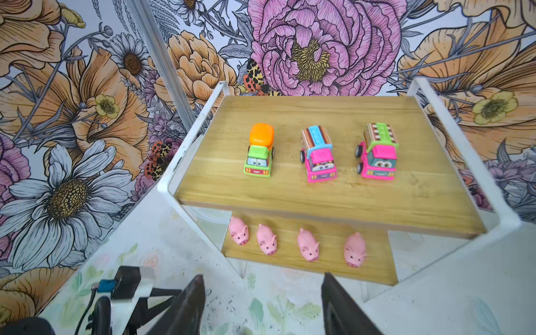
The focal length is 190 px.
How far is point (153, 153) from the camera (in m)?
0.70
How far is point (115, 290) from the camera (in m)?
0.25
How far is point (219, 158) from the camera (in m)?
0.23
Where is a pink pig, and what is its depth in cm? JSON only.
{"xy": [354, 247], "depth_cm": 29.8}
